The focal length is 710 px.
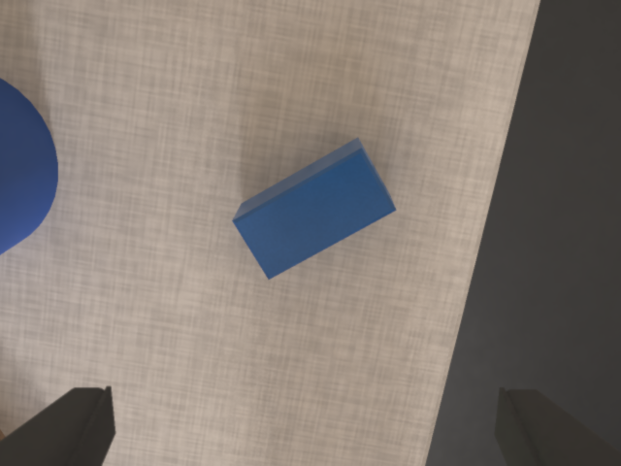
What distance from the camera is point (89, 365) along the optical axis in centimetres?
26.1

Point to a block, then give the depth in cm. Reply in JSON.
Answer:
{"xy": [313, 209], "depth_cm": 21.6}

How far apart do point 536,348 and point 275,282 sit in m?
1.019

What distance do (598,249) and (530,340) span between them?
185 millimetres

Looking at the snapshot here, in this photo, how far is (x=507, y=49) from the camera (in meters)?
0.229

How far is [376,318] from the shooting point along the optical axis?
0.833 ft

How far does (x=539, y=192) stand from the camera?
1.109 meters

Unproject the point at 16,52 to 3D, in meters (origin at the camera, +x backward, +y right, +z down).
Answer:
(-0.232, -0.096, -0.059)

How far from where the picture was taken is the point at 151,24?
229mm

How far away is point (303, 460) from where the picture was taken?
0.884 ft

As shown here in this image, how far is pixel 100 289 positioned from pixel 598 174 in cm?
100.1

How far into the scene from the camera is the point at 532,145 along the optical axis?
1090mm

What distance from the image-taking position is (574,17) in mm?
1041

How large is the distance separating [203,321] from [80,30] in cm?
10.7

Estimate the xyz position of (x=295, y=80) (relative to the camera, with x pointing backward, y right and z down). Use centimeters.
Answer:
(-23.3, -0.5, -5.0)
